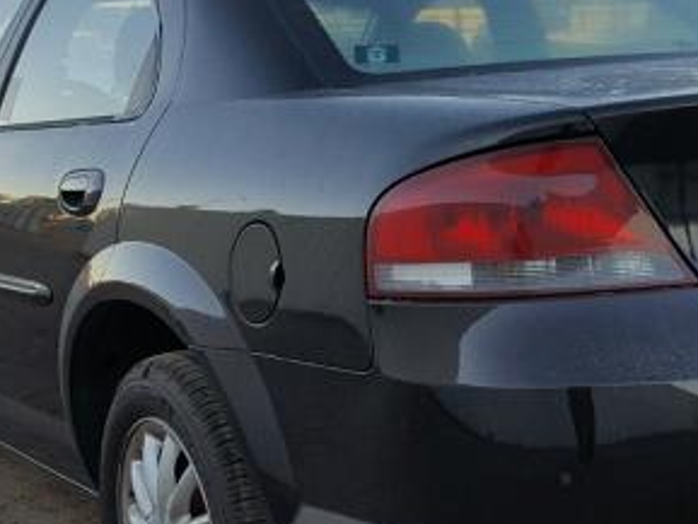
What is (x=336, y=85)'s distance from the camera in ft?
8.33

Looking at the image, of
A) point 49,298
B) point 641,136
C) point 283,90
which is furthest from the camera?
point 49,298

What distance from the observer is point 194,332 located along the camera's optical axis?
8.38 feet

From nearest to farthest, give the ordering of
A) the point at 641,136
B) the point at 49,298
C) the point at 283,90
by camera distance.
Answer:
1. the point at 641,136
2. the point at 283,90
3. the point at 49,298

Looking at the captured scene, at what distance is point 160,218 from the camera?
268 centimetres

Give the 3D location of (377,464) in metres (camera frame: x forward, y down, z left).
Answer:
(2.14, 0.31, -0.04)

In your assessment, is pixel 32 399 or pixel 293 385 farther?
pixel 32 399

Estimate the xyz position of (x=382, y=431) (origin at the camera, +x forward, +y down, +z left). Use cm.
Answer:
(211, 26, -5)

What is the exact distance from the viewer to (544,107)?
6.88 ft

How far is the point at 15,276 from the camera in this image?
331 cm

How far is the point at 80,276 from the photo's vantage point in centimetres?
297

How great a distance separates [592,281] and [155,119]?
3.83ft

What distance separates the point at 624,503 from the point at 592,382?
0.19 metres

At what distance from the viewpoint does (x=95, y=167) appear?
2.99 m

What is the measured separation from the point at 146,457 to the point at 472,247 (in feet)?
3.43

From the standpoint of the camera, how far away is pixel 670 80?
2.27 m

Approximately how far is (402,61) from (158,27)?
1.91 ft

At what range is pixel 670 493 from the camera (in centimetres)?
198

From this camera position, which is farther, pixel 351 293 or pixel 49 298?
pixel 49 298

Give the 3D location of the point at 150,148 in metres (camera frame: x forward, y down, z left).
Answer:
(2.81, -0.22, 0.39)

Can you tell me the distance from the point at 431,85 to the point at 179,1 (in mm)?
699

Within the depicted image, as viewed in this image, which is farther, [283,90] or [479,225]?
[283,90]

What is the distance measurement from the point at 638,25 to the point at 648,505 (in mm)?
1407
